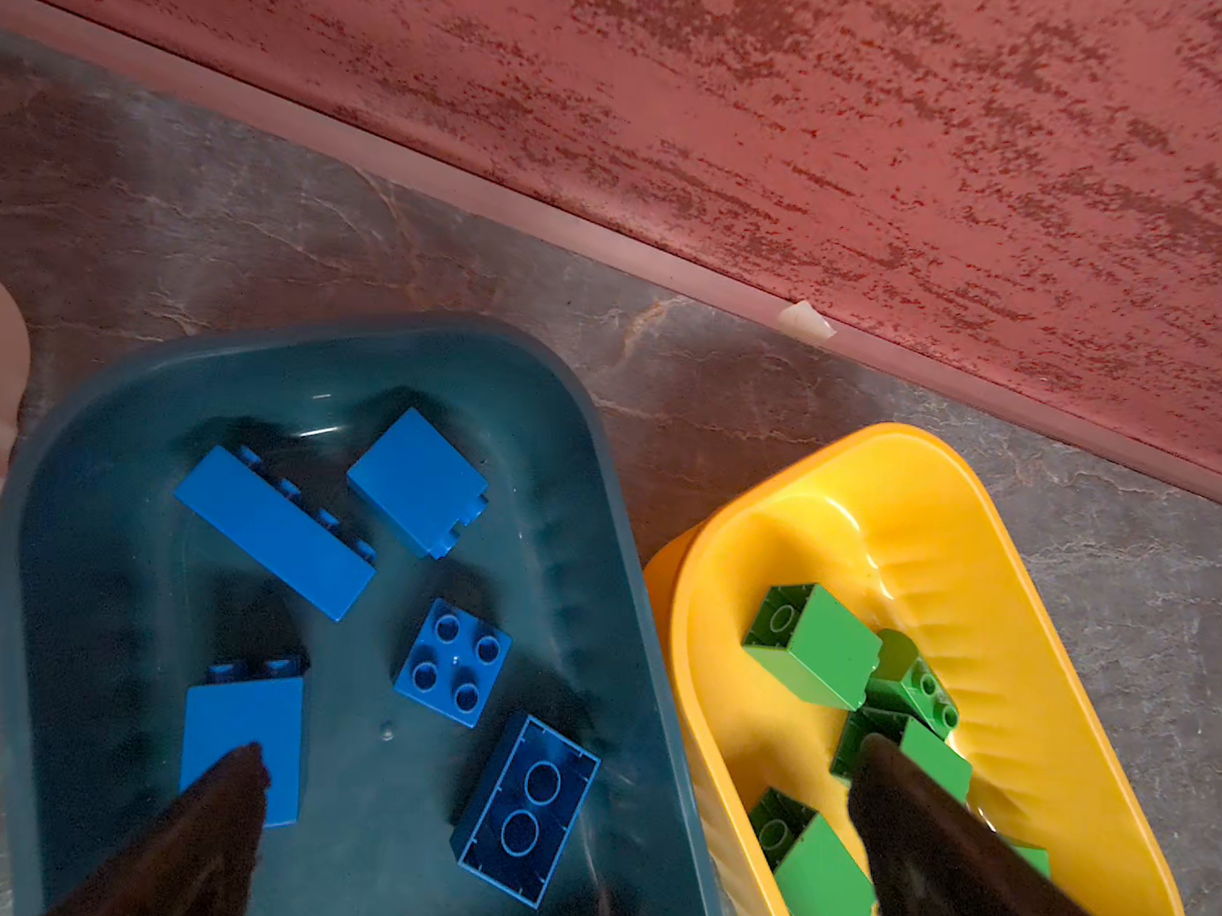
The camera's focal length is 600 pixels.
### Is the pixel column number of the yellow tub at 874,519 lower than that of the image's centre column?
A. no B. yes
A

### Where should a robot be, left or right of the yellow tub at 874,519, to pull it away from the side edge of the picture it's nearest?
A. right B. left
B

